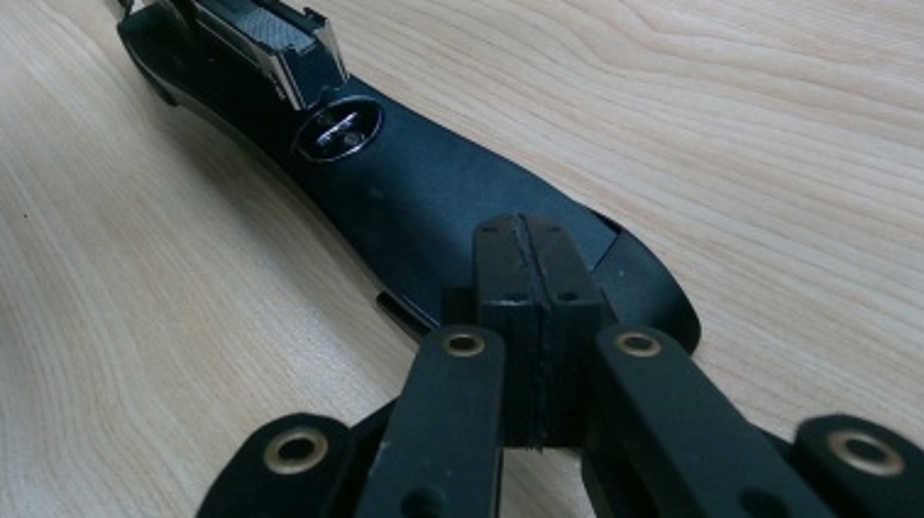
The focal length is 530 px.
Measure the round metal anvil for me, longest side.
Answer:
26 mm.
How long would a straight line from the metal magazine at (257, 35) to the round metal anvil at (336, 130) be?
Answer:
32 mm.
